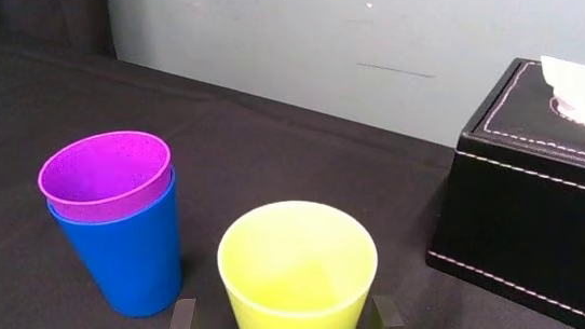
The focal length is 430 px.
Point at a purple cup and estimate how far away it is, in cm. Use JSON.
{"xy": [107, 176], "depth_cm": 24.2}
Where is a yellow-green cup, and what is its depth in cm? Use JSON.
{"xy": [297, 259], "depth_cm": 20.8}
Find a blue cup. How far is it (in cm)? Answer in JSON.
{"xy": [131, 254], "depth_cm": 20.8}
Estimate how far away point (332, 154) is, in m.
0.376
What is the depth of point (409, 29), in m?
0.594
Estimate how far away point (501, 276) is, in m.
0.239
